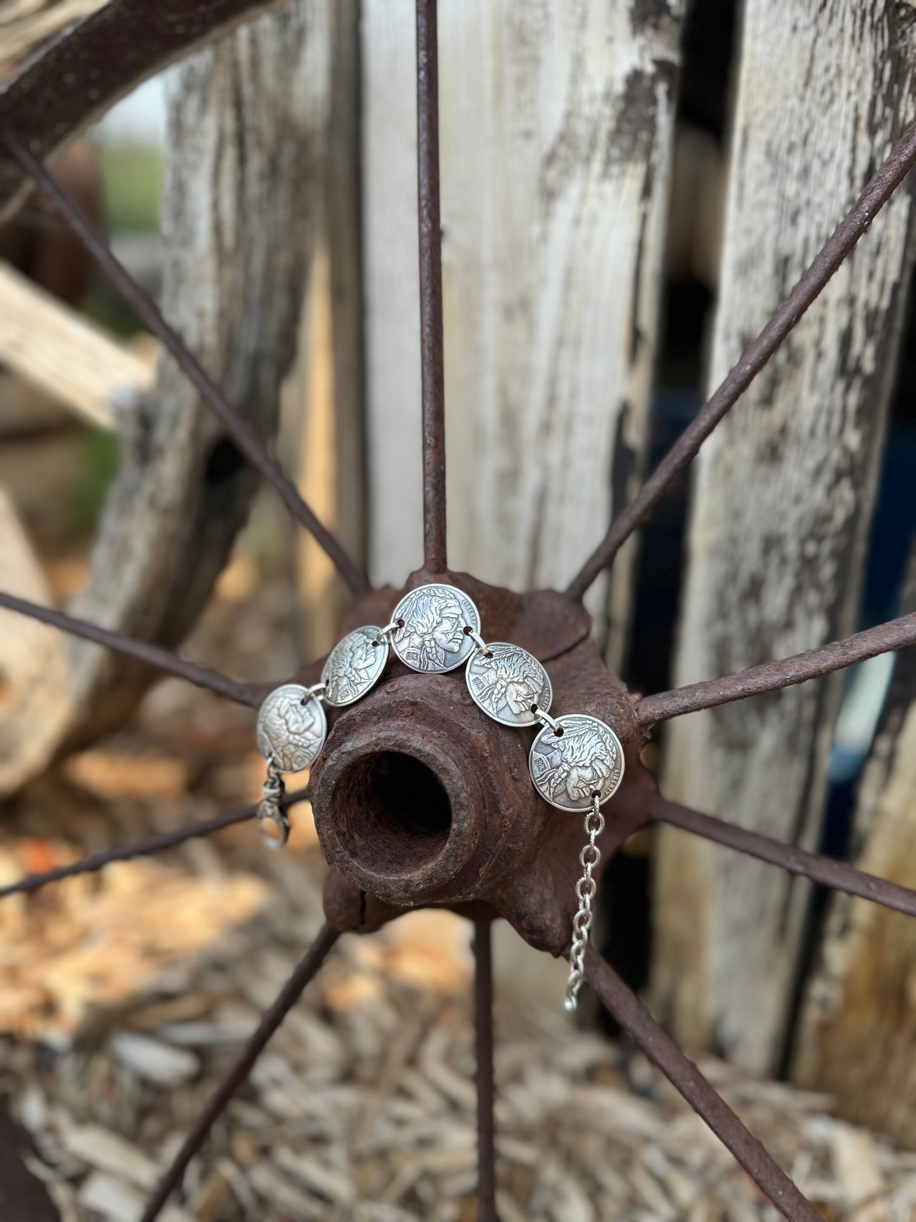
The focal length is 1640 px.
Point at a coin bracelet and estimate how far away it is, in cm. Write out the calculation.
Position in the image: (492, 687)
Edge pixels: (283, 683), (613, 789)
Size in pixels = sqrt((613 - 283)^2 + (789 - 683)^2) = 347 px
True size ≈ 7.8 cm
Distance = focal length * true size / size in pixels = 1640 * 7.8 / 347 = 36.9 cm
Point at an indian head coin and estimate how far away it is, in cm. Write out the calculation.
Position in the image: (575, 761)
Edge pixels: (545, 797), (607, 726)
Size in pixels = sqrt((607 - 545)^2 + (797 - 726)^2) = 94 px
True size ≈ 2.1 cm
Distance = focal length * true size / size in pixels = 1640 * 2.1 / 94 = 36.6 cm
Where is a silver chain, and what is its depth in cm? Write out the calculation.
Position in the image: (585, 903)
Edge pixels: (570, 1011), (598, 796)
Size in pixels = sqrt((598 - 570)^2 + (1011 - 796)^2) = 217 px
True size ≈ 4.9 cm
Distance = focal length * true size / size in pixels = 1640 * 4.9 / 217 = 37.0 cm
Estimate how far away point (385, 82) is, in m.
0.503
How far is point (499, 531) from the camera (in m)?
0.520
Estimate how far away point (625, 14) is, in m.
0.448
